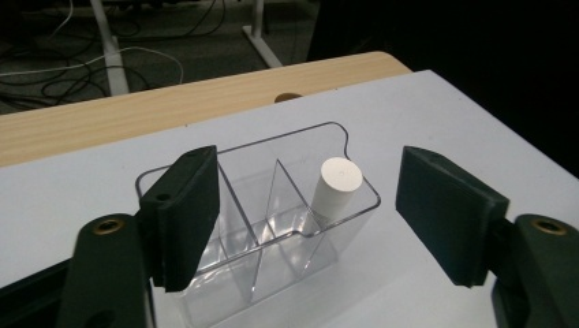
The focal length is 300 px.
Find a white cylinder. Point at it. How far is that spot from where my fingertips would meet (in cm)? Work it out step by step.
Where the fingertips would meet: at (316, 169), depth ≈ 11.2 cm
White cylinder: at (335, 187), depth ≈ 17.5 cm
Forward = object depth - fingertip depth = 17.5 - 11.2 = 6.3 cm
Right of the fingertips ≈ 1.7 cm
Down from the fingertips ≈ 1.2 cm
Total distance = sqrt(forward^2 + right^2 + down^2) = sqrt(6.3^2 + 1.7^2 + 1.2^2) = 6.6 cm
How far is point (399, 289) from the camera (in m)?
0.236
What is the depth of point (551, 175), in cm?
35.7
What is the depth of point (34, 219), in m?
0.228
